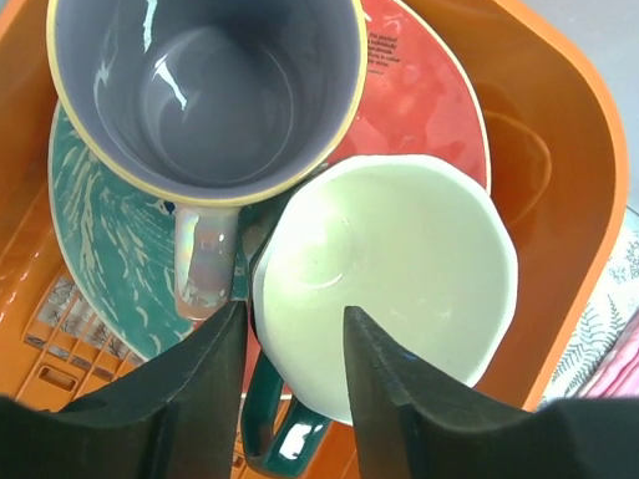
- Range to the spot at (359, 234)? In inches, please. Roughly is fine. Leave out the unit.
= 7
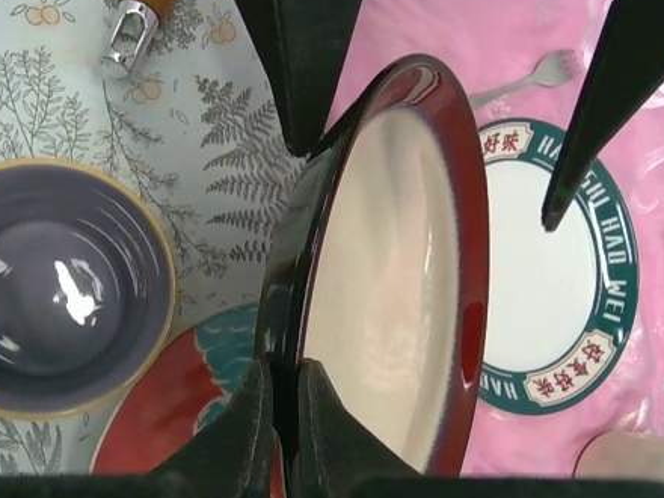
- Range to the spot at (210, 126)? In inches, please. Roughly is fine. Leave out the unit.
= 13
